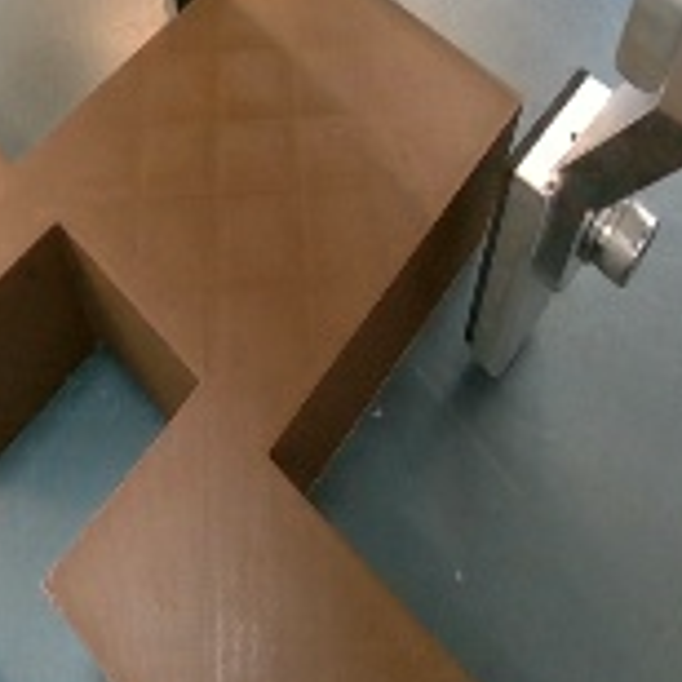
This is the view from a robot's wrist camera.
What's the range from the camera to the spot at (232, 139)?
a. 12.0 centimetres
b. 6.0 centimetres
a.
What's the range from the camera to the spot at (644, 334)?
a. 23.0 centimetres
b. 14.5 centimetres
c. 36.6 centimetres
b.
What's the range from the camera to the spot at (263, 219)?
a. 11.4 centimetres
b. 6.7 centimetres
a.
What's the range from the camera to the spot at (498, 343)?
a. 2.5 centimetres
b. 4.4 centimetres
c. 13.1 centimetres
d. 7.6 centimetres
c.
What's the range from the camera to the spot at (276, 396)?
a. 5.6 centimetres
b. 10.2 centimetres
b.
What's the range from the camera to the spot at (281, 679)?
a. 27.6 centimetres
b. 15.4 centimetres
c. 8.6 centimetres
c.
